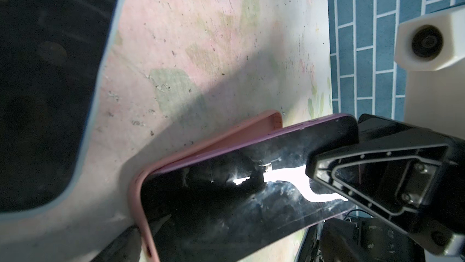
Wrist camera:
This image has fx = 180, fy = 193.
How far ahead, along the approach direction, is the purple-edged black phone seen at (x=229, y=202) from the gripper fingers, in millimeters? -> 17 mm
